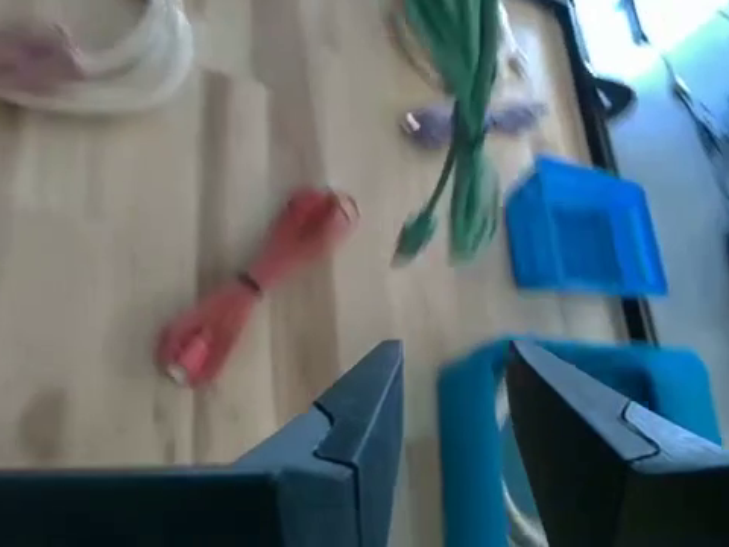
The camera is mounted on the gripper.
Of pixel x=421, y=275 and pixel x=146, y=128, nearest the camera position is pixel x=146, y=128.
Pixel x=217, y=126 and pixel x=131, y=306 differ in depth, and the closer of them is pixel x=131, y=306.
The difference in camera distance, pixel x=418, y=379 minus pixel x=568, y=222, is -119 millimeters.
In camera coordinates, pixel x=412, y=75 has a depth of 430 millimeters.
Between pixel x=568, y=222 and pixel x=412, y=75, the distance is 202 millimeters.
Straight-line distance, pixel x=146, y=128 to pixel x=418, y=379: 234 millimeters.
